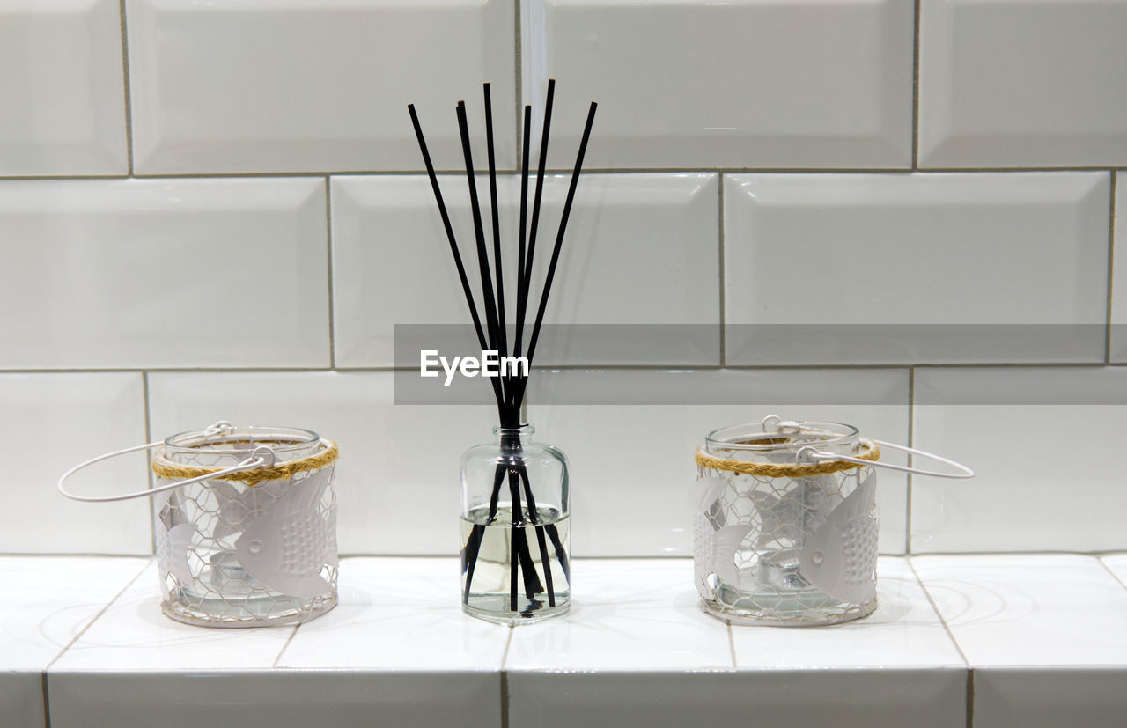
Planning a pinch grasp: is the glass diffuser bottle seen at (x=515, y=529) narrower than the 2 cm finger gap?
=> No.
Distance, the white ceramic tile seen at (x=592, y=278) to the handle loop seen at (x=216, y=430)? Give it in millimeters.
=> 207 mm.
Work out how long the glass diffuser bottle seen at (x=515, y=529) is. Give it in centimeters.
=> 9.4 cm.
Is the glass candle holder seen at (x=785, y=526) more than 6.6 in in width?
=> No.
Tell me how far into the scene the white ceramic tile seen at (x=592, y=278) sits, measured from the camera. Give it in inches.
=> 29.8 in.
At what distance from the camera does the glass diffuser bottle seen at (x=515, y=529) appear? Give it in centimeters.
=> 68.9 cm.
